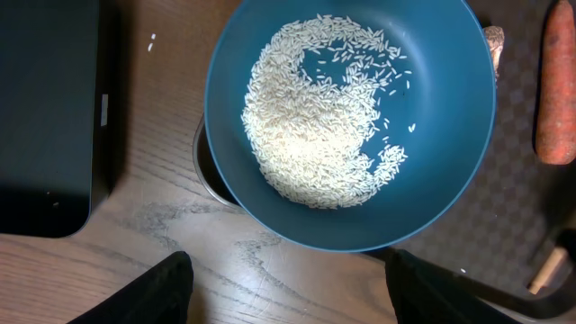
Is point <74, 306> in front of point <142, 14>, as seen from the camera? no
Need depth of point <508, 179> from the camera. 271 mm
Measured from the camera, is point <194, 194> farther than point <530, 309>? no
